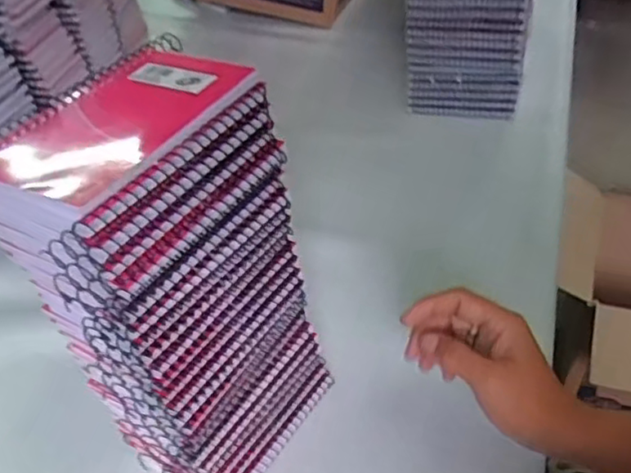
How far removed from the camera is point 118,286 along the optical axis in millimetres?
288

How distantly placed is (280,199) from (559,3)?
37.78 inches

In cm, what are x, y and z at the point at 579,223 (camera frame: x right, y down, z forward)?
(50.0, -2.4, 118.7)

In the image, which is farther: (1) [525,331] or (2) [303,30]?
(2) [303,30]

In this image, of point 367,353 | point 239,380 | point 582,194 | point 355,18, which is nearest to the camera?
point 239,380

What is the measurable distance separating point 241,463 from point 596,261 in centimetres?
98.6

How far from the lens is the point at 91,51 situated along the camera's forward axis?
873mm

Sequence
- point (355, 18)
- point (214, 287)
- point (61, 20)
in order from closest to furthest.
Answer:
point (214, 287), point (61, 20), point (355, 18)

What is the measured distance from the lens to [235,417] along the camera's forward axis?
415 mm

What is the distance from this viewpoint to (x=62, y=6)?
822 mm

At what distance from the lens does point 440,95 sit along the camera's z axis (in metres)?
0.770

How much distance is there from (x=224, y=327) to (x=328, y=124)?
1.482ft

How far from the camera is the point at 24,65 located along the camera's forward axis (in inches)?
30.43

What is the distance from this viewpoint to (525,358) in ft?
1.247

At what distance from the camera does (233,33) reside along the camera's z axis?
3.362ft

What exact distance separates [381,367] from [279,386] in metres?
0.105

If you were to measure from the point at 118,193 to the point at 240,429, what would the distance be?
0.210 meters

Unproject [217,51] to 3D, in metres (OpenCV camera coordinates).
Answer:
(-0.152, -0.287, 1.023)

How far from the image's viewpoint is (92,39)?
0.874 meters

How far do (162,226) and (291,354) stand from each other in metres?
0.185

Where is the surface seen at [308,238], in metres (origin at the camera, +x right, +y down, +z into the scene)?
(-0.006, 0.003, 0.598)

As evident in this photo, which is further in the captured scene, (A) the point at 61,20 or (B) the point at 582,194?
(B) the point at 582,194
